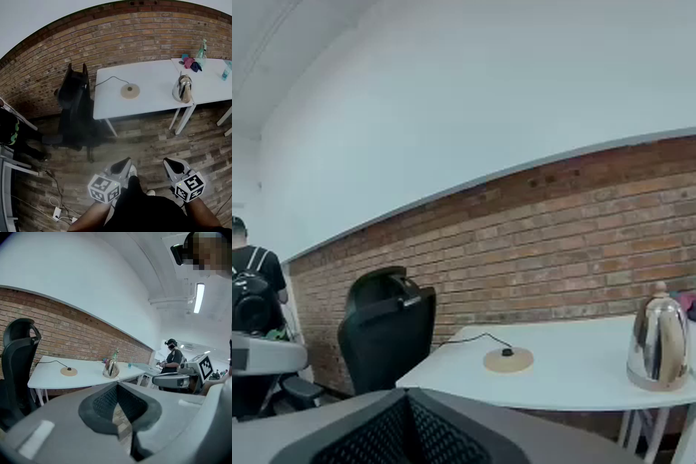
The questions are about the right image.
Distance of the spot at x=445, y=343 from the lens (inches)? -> About 35.3 in.
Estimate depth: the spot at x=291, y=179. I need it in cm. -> The spot at x=291, y=179 sits about 166.3 cm away.
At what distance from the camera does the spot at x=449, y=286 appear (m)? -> It's roughly 1.187 m from the lens.
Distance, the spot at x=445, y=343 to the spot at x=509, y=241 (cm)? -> approx 55.8 cm
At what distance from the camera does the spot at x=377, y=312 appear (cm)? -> The spot at x=377, y=312 sits about 61.4 cm away.
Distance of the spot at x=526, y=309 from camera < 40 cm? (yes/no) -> no
